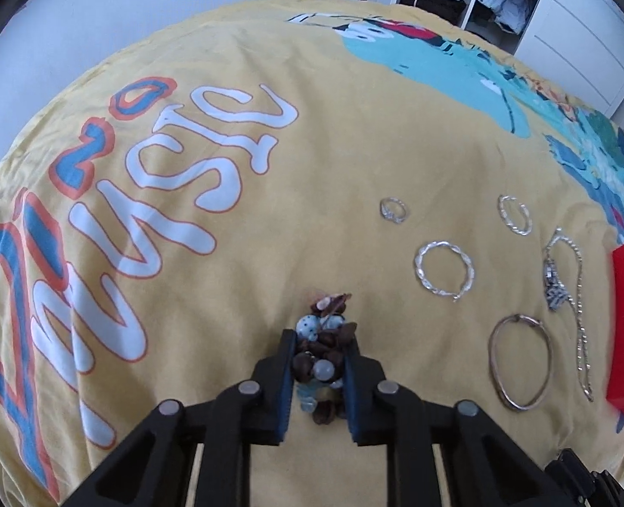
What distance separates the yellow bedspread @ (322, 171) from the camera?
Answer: Approximately 17.2 cm
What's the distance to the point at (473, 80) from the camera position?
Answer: Approximately 31.2 cm
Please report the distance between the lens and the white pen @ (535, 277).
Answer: Not found
